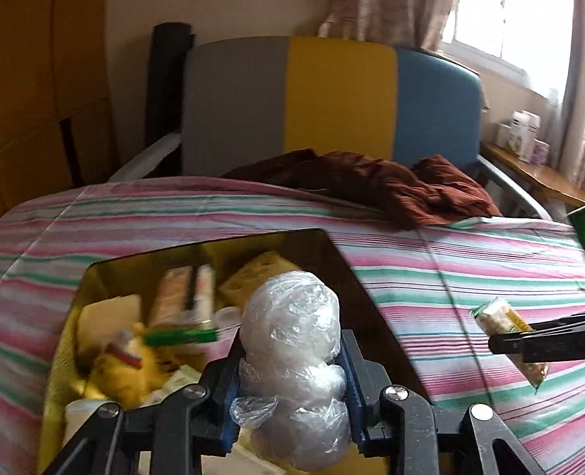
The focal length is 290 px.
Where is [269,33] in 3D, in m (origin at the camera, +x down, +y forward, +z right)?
(-0.856, 0.996, -0.096)

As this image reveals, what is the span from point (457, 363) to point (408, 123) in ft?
2.901

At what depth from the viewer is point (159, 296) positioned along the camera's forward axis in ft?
0.797

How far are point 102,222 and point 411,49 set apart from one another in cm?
117.6

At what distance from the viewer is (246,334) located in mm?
96

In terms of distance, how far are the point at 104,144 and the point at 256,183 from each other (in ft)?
3.541

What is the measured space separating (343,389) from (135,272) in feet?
0.923

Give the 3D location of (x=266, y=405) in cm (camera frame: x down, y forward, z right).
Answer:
(5.0, 7.6, -0.8)

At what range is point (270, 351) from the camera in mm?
87

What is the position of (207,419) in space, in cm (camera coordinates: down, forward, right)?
(5.0, 6.6, -2.4)

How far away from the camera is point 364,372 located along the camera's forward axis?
8.4cm

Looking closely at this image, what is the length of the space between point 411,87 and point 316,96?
0.343m

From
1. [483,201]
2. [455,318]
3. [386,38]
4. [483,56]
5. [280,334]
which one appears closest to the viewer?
[280,334]

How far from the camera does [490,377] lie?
0.217 m

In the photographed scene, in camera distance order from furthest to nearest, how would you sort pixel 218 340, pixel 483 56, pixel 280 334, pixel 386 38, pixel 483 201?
pixel 483 56
pixel 386 38
pixel 483 201
pixel 218 340
pixel 280 334

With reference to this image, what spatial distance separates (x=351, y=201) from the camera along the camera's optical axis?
1.571ft

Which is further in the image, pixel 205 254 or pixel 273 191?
pixel 273 191

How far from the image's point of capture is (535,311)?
29.6 centimetres

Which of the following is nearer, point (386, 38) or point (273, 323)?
point (273, 323)

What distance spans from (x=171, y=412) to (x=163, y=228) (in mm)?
393

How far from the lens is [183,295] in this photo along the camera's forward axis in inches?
9.47

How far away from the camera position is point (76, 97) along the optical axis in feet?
2.810

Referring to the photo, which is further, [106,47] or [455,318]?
[106,47]
